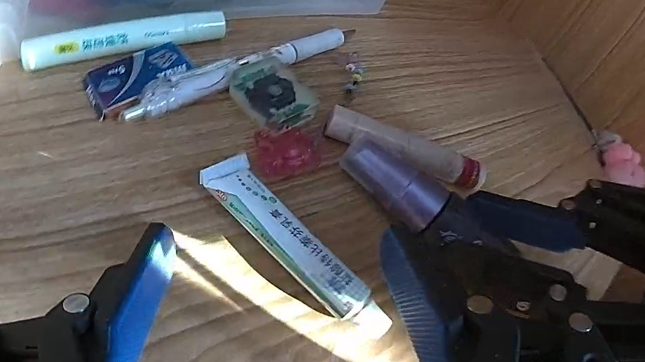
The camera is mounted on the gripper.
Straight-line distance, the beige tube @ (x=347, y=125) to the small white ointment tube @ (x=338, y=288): 8 cm.
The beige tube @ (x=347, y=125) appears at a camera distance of 17 cm.
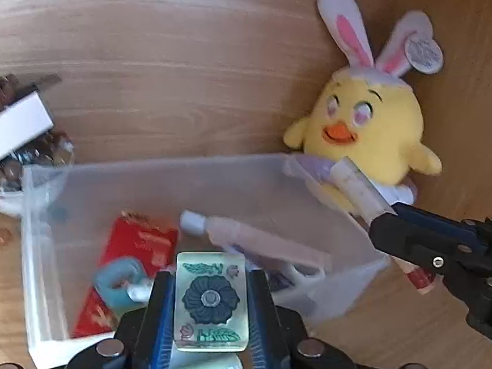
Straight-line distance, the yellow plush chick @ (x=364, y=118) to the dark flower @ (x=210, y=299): 31 cm.
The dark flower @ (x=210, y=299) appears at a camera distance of 12 cm.
